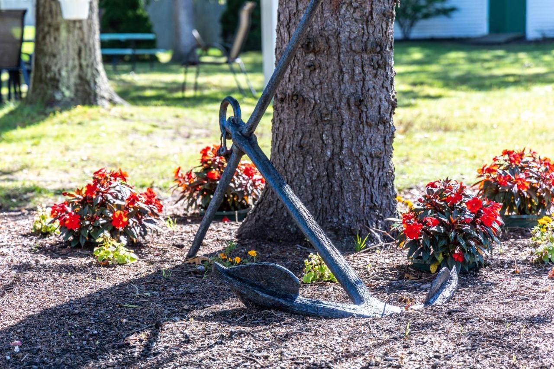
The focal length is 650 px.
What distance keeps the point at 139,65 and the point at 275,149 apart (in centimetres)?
1417

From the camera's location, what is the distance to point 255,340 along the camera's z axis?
2482mm

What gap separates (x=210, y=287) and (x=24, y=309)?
84 centimetres

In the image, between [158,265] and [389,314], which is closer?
[389,314]

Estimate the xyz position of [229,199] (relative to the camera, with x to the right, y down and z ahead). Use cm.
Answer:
(-33, 10, 442)

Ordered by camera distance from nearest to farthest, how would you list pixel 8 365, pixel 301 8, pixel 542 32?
pixel 8 365 → pixel 301 8 → pixel 542 32

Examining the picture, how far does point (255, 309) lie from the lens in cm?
278

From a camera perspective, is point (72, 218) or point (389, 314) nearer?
point (389, 314)

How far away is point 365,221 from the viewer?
3.76 meters

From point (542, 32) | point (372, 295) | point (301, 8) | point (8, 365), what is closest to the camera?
point (8, 365)

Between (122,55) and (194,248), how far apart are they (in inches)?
663

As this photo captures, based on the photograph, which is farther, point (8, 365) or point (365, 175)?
point (365, 175)

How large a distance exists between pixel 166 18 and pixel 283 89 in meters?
20.1

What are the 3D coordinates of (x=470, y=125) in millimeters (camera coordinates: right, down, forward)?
(2368, -721, 7938)

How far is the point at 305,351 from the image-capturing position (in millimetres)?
2375

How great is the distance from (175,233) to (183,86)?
6897 mm

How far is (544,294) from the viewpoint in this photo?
2.92 metres

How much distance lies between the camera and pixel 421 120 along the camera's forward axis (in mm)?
8336

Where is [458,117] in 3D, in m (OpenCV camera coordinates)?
(2.35, -0.87, 8.42)

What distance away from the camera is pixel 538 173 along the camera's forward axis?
402 centimetres

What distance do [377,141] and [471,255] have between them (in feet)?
2.79

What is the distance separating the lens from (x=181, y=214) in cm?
471

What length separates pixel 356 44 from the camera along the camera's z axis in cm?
356
